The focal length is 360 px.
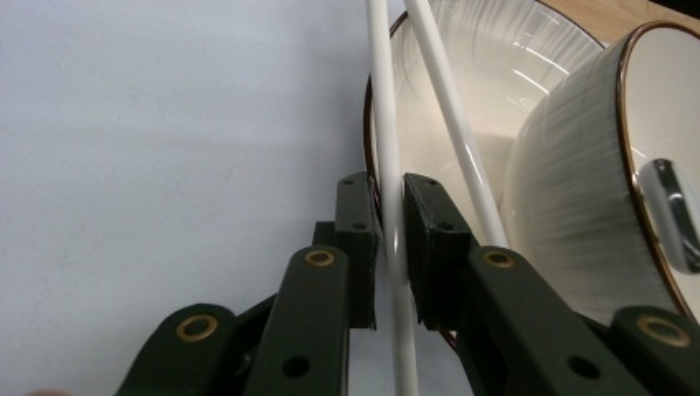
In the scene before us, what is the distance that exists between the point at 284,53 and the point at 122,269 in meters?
0.098

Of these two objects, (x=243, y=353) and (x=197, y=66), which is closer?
(x=243, y=353)

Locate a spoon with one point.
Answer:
(674, 215)

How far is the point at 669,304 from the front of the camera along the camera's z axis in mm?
70

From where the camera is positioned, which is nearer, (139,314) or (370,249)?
(370,249)

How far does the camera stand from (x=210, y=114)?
125 millimetres

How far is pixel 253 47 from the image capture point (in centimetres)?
14.0

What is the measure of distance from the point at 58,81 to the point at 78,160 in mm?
27

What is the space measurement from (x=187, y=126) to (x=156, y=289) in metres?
0.054

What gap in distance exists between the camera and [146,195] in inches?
4.29

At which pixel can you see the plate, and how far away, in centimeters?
(496,50), 17.3 centimeters

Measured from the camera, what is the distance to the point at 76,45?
115 millimetres

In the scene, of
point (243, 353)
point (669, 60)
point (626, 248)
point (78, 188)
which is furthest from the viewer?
point (669, 60)

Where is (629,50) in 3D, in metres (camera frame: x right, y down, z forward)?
(0.077, -0.041, 0.098)

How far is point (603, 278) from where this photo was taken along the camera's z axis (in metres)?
0.087

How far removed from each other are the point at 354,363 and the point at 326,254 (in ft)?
0.202

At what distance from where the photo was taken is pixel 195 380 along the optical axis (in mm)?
48

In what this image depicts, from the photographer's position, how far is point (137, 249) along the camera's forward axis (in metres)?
0.103

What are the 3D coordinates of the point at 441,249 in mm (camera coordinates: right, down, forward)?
(19, 11, 75)
